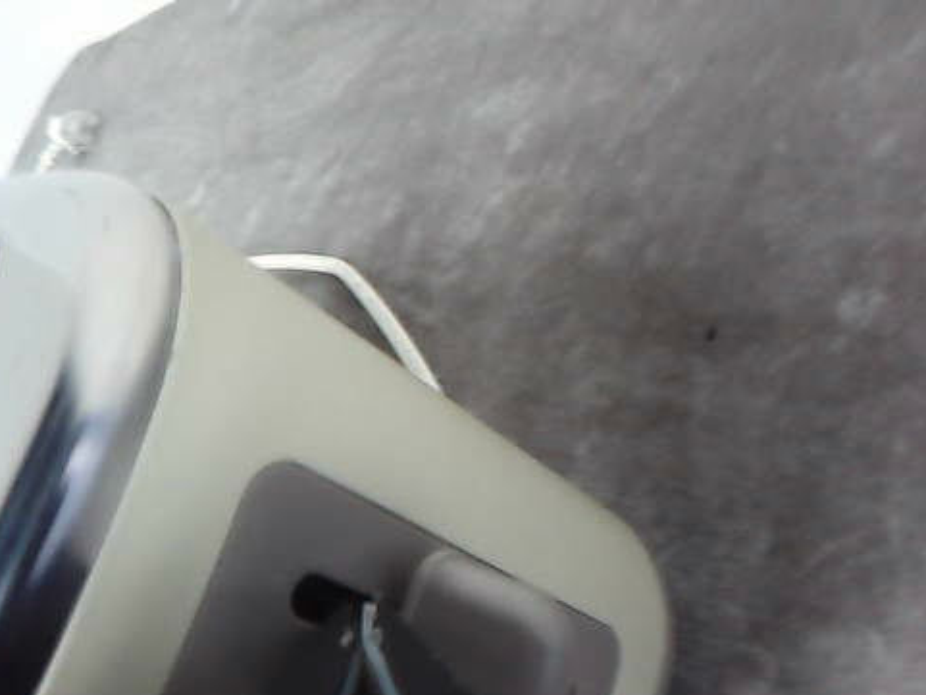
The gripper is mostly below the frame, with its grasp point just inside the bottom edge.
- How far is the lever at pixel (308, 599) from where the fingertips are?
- 0.015 meters
